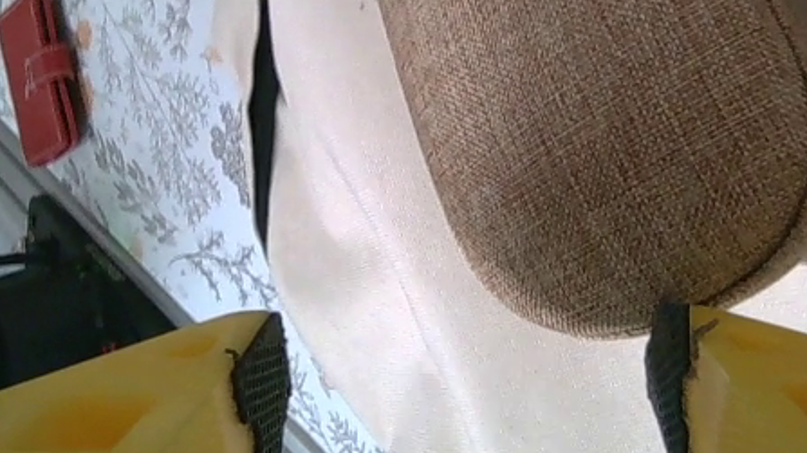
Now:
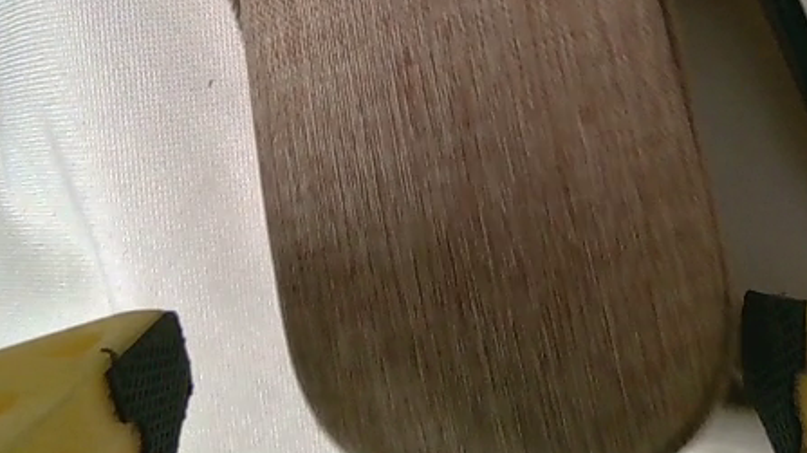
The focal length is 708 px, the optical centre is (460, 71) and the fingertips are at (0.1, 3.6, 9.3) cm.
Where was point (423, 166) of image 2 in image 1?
[493, 41]
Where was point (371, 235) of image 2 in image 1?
[467, 100]
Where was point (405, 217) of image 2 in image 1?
[487, 82]
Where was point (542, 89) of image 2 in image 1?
out of view
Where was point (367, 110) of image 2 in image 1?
[449, 15]
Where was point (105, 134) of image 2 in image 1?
[358, 139]
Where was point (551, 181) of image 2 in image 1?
[588, 12]
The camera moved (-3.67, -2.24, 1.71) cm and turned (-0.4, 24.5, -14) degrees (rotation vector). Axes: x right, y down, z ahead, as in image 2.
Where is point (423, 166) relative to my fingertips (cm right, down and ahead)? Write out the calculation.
In image 1: (493, 41)
Lens distortion: small
With the camera's turn undone = (493, 41) rotated by (0.4, -24.5, 14) degrees = (187, 4)
Parallax in x = 187 − 423 = -236 px
Pixels from centre = 187 − 460 = -273 px
Depth = (focal length × move right − pixels from centre × move ahead) / parallax = (708 × (-3.67) − (-273) × 1.71) / (-236) = (-2598.36 − (-466.83)) / (-236) = -2131.53 / (-236) = 9.0 cm
Right of the camera = (x − centre x) × depth / focal length = (423 − 460) × 9.0 / 708 = -0.5 cm
Down from the camera = (y − centre y) × depth / focal length = (166 − 71) × 9.0 / 708 = 1.2 cm
Offset = (right, down, depth) − fingertips = (-0.5, 1.2, 9.0) − (0.1, 3.6, 9.3) = (-0.6, -2.4, -0.3) cm
Between the fingers? no
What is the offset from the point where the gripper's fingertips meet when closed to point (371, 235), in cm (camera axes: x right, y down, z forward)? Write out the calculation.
In image 1: (467, 100)
Lens distortion: small
With the camera's turn undone = (467, 100) rotated by (0.4, -24.5, 14) degrees = (141, 59)
Parallax in x = 141 − 371 = -230 px
Pixels from centre = 141 − 460 = -319 px
Depth = (focal length × move right − pixels from centre × move ahead) / parallax = (708 × (-3.67) − (-319) × 1.71) / (-230) = (-2598.36 − (-545.49)) / (-230) = -2052.87 / (-230) = 8.9 cm
Right of the camera = (x − centre x) × depth / focal length = (371 − 460) × 8.9 / 708 = -1.1 cm
Down from the camera = (y − centre y) × depth / focal length = (235 − 71) × 8.9 / 708 = 2.1 cm
Offset = (right, down, depth) − fingertips = (-1.1, 2.1, 8.9) − (0.1, 3.6, 9.3) = (-1.2, -1.5, -0.4) cm
Between the fingers? maybe
